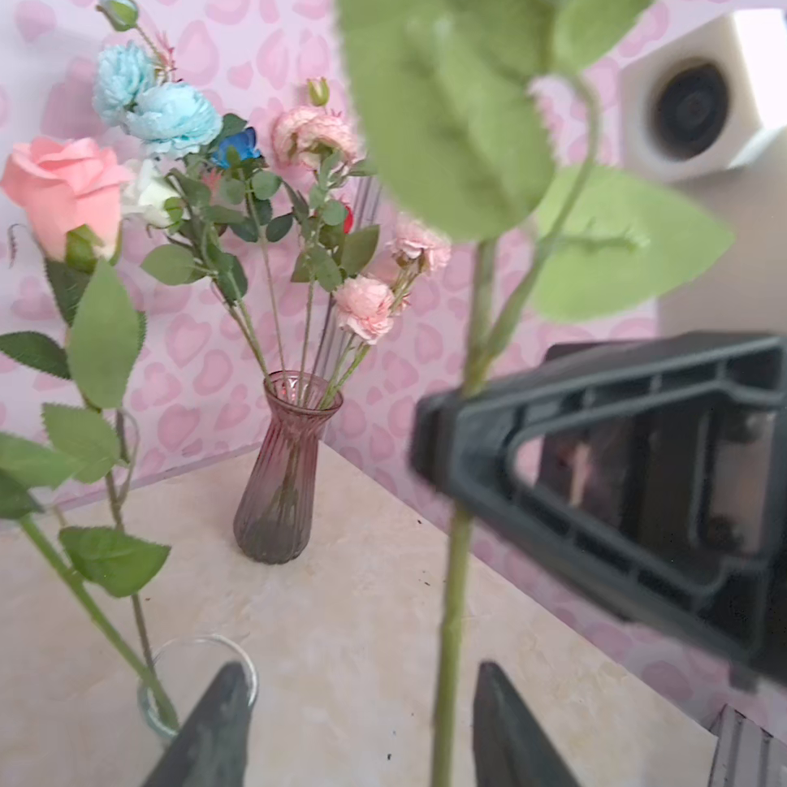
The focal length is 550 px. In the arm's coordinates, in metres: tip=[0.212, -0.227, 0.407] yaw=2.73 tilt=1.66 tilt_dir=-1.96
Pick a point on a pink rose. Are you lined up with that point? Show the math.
Pink rose: at (61, 188)
Going straight down, the gripper lands: below the image
Offset right in the image ≈ -0.148 m
Offset up in the image ≈ 0.203 m
Image right, in the arm's axes = (cos(yaw), sin(yaw)) = (cos(2.73), sin(2.73)) = (-0.916, 0.400)
Image up, in the arm's axes = (-sin(yaw), cos(yaw)) = (-0.400, -0.916)
Move = offset right * image right + offset up * image up = -0.148 * (-0.916, 0.400) + 0.203 * (-0.400, -0.916) = (0.054, -0.245) m
Goal = tip + move = (0.212, -0.227) + (0.054, -0.245) = (0.266, -0.472) m
Length of the move = sqrt(0.054^2 + (-0.245)^2) = 0.251 m
Lined up (within 0.02 m)? 0.251 >= 0.02, so no
